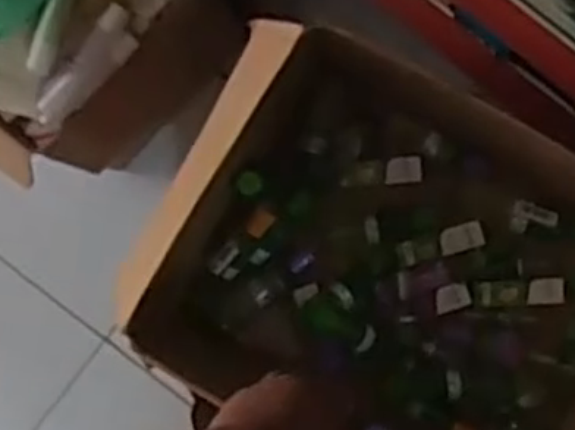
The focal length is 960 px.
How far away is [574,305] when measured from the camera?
0.922 meters

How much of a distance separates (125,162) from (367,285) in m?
0.531

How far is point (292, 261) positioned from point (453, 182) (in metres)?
0.178

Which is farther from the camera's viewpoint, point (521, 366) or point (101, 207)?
point (101, 207)

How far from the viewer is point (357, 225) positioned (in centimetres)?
95.4

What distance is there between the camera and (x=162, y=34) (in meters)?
1.084

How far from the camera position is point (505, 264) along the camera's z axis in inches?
37.41

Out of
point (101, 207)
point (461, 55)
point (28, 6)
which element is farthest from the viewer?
point (101, 207)

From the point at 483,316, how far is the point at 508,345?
0.122ft

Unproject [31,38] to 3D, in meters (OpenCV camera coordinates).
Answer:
(-0.257, -0.178, 1.012)

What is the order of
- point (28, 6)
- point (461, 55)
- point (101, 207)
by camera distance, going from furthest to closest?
point (101, 207) → point (28, 6) → point (461, 55)

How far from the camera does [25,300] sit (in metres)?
1.441

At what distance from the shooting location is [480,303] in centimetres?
93.7

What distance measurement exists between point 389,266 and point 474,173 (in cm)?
12.5

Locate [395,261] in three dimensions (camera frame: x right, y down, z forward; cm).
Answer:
(10.8, 4.7, 95.7)

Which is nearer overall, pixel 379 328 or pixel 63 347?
pixel 379 328

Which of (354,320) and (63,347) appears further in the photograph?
(63,347)

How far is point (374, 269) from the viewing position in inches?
37.89

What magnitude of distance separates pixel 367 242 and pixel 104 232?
55.0cm

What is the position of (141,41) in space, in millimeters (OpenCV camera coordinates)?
(-157, -188, 1073)

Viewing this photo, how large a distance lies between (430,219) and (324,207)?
107 millimetres

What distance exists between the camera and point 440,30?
0.899 metres

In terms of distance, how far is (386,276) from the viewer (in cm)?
96.1
